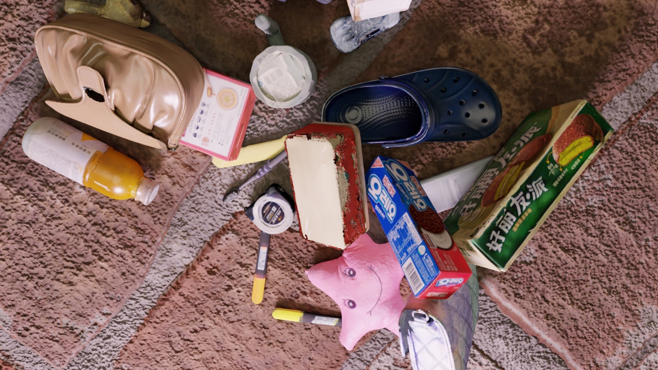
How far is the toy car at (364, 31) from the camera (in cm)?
65.2
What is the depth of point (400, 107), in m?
0.601
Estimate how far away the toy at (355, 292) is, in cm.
71.4
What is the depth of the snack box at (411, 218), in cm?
62.5
